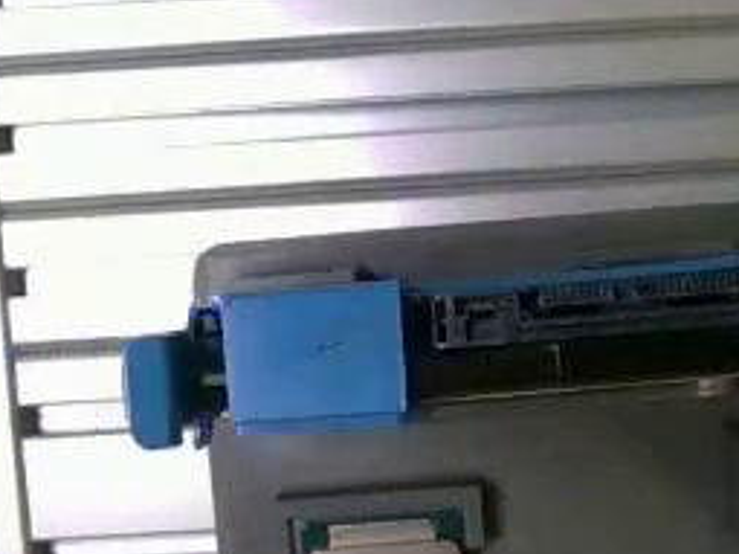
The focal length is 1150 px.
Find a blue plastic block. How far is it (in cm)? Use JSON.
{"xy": [314, 352], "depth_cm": 16.1}
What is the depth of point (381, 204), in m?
0.316
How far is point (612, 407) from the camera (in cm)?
31.5
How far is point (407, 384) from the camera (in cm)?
16.2
